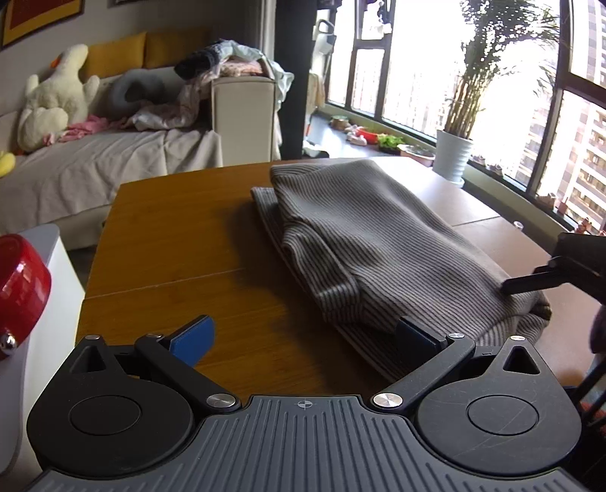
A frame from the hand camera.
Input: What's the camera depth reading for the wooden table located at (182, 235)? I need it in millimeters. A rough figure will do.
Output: approx. 280 mm
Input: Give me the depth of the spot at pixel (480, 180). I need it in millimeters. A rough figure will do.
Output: approx. 1873 mm
